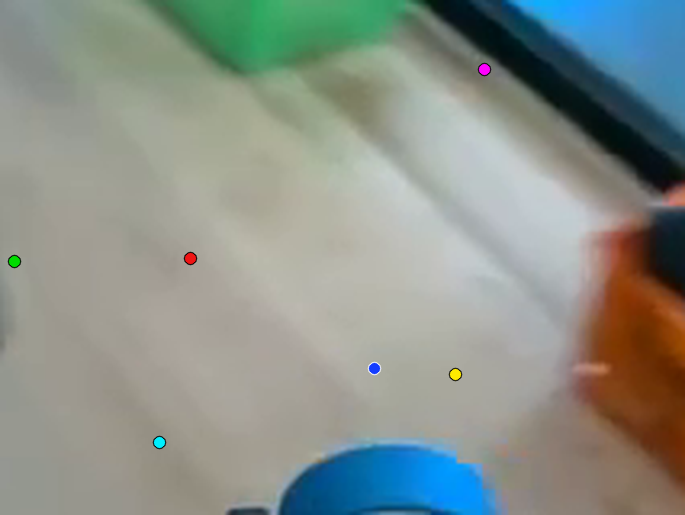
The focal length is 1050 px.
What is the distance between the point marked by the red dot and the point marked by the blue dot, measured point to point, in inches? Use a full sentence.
The point marked by the blue dot lies at a distance from the point marked by the red dot of about 2.9 inches.
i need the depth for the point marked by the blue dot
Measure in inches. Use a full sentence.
The camera depth at the point marked by the blue dot is 13.4 inches.
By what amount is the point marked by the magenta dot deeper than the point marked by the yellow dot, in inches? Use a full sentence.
The extra depth of the point marked by the magenta dot over the point marked by the yellow dot is 5.9 inches.
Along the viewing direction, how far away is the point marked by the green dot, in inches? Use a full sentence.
The depth of the point marked by the green dot is 13.2 inches.
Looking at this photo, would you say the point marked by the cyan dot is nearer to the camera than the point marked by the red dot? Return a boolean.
true
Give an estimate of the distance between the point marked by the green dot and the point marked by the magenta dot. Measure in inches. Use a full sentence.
The estimated distance from the point marked by the magenta dot to the point marked by the green dot is 9.8 inches.
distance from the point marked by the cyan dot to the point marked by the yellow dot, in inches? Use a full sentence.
A straight line from the point marked by the cyan dot to the point marked by the yellow dot would be 4.1 inches long.
